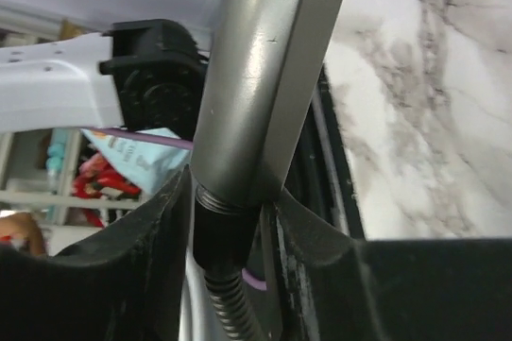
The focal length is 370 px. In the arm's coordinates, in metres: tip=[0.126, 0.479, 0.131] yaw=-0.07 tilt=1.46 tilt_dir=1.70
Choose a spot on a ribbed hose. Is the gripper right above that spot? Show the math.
Ribbed hose: pixel (234, 311)
Going straight down, the gripper lands at: (417, 210)
Error right in the picture ≈ -0.001 m
Error up in the picture ≈ -0.048 m
Picture right, in the arm's axes = (cos(yaw), sin(yaw)) = (cos(-0.07), sin(-0.07)) = (0.998, -0.070)
Picture up, in the arm's axes = (-sin(yaw), cos(yaw)) = (0.070, 0.998)
Move = error right × picture right + error up × picture up = -0.001 × (0.998, -0.070) + (-0.048) × (0.070, 0.998) = (-0.004, -0.048) m
New position = tip + move = (0.126, 0.479) + (-0.004, -0.048) = (0.122, 0.431) m
Distance to move = √((-0.004)² + (-0.048)²) = 0.048 m
Lined up (within 0.02 m)? 0.048 ≥ 0.02, so no
